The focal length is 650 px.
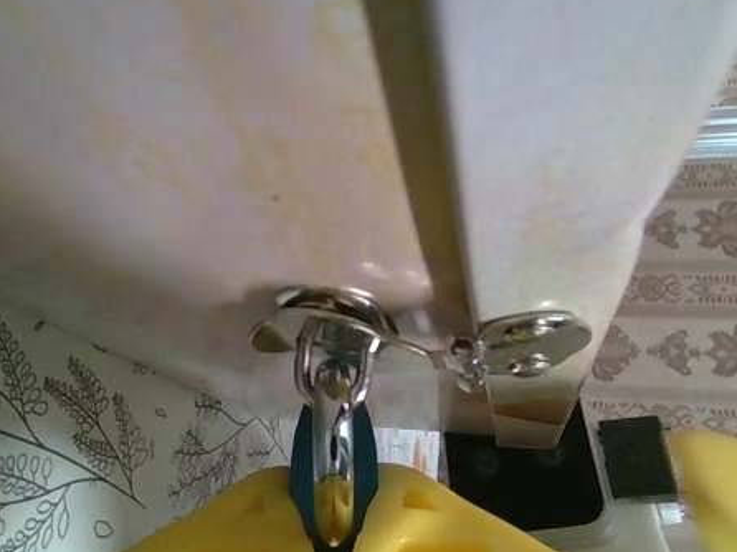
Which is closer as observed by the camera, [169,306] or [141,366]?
[169,306]

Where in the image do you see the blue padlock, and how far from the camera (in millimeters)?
(304, 466), 82 millimeters

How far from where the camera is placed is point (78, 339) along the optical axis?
11.2 cm

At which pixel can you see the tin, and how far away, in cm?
(116, 123), 5.1 cm

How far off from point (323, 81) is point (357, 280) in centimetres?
3.1

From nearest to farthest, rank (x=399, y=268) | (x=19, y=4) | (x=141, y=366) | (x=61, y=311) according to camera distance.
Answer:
1. (x=19, y=4)
2. (x=399, y=268)
3. (x=61, y=311)
4. (x=141, y=366)

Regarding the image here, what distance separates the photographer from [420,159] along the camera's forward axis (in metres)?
0.053

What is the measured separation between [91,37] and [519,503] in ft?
0.549

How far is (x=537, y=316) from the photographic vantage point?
7.7 cm

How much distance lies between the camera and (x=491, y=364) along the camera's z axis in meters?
0.089

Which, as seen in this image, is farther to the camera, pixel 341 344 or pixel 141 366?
pixel 141 366

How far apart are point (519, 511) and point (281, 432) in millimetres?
79

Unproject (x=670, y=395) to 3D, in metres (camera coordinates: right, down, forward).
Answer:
(0.297, 0.119, 0.659)

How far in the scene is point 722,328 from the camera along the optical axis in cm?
67.6

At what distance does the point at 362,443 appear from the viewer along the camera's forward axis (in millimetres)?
84

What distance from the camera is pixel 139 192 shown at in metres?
0.060

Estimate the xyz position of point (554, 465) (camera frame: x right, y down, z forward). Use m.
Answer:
(0.050, 0.052, 0.180)

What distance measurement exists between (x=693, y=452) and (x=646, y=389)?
25.10 inches

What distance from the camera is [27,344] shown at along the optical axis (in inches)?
3.90
